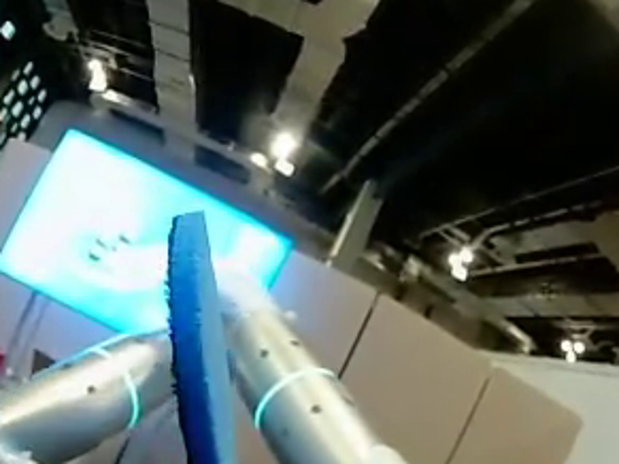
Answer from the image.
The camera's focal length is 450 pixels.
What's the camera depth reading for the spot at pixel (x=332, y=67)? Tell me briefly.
Estimated at 5.49 m.
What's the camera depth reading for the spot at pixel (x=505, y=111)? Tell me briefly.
Estimated at 4.87 m.
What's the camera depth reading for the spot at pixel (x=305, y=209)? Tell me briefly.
Estimated at 8.05 m.
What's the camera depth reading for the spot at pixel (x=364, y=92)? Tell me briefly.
Estimated at 5.81 m.
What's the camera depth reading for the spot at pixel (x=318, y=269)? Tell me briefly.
Estimated at 2.18 m.
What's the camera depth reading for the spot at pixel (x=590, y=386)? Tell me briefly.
Estimated at 2.47 m.
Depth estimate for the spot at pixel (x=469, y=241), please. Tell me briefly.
Around 7.00 m.
